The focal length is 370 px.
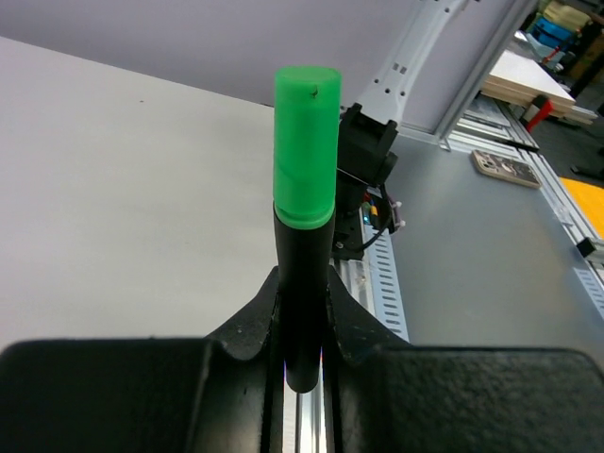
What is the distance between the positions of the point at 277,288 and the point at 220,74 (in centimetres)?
68.7

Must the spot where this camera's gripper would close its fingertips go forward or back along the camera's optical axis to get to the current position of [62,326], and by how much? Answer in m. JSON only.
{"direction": "forward", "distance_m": 0.186}

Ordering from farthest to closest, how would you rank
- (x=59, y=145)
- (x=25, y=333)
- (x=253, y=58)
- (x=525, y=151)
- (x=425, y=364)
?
(x=525, y=151) → (x=253, y=58) → (x=59, y=145) → (x=25, y=333) → (x=425, y=364)

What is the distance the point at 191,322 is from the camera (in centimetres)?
37.2

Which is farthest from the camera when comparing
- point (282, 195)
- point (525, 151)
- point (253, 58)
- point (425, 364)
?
point (525, 151)

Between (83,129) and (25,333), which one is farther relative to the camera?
(83,129)

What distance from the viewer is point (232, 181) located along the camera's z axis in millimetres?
527

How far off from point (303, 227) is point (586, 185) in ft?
7.59

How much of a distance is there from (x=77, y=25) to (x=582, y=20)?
4856 millimetres

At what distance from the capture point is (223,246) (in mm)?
447

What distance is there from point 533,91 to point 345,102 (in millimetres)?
570

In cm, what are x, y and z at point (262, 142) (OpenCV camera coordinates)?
(-7.4, -14.2, 61.2)

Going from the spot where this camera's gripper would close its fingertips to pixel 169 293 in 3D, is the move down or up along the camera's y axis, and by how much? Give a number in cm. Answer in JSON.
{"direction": "down", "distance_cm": 5.0}

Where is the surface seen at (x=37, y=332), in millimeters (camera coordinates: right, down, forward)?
(-241, 93, 325)

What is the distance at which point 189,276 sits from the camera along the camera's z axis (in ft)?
1.33

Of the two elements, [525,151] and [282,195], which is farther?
[525,151]

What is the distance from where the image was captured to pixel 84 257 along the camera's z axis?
38.6 cm

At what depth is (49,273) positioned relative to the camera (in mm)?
364

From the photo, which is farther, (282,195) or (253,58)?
(253,58)

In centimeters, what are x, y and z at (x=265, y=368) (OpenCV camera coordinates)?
(-0.9, 3.0, 8.0)

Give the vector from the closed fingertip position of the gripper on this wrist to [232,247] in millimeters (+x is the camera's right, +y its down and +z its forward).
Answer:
(-89, 5, 301)

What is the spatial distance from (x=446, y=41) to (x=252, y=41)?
0.36m

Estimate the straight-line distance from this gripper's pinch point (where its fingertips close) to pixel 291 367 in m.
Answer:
0.04

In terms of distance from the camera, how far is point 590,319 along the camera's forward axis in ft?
1.79

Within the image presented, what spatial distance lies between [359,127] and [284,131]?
1.224 ft

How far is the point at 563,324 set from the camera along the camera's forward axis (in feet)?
1.71

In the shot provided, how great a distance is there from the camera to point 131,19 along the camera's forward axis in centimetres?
64.0
